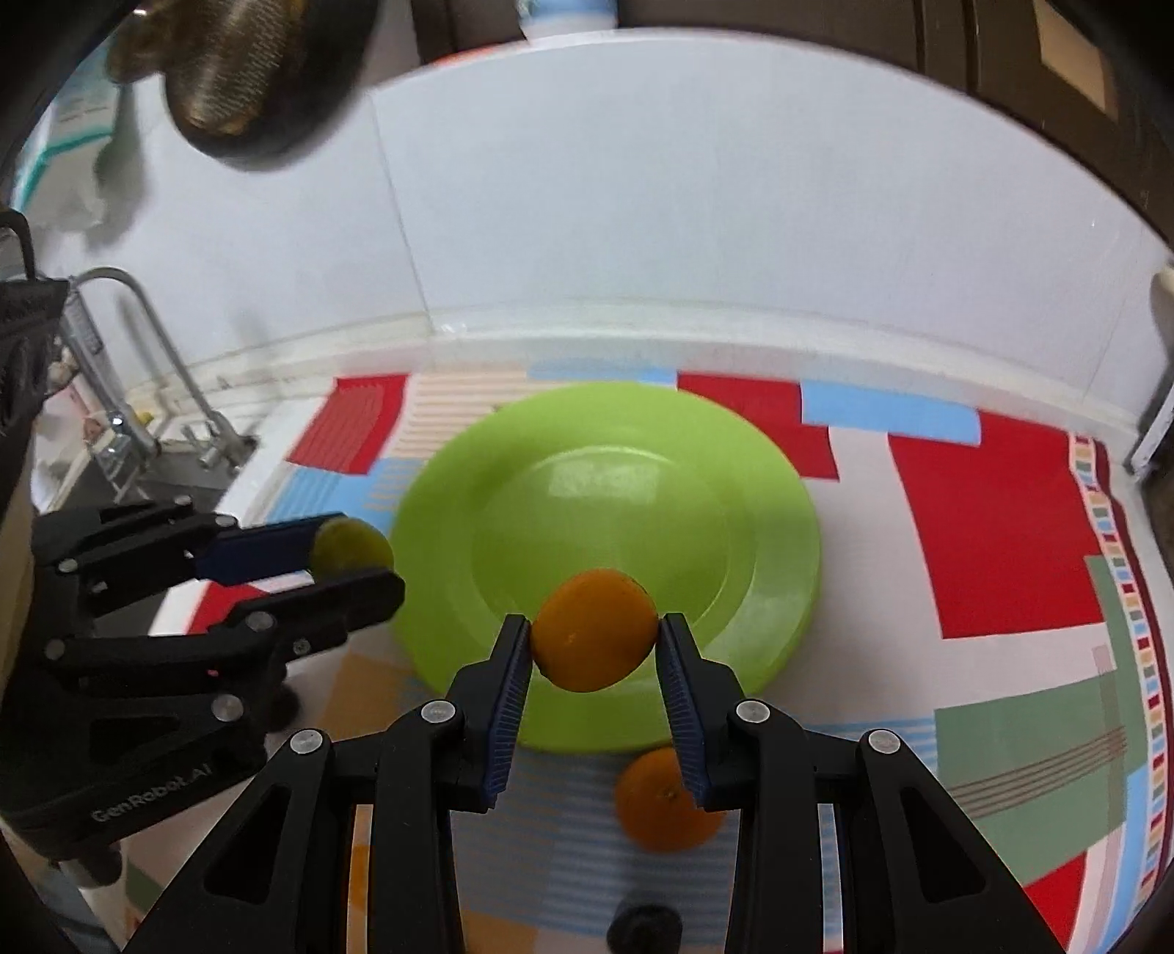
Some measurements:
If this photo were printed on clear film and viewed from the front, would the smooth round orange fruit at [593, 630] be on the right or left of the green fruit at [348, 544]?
right
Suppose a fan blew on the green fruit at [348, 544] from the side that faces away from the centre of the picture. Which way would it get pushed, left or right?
right
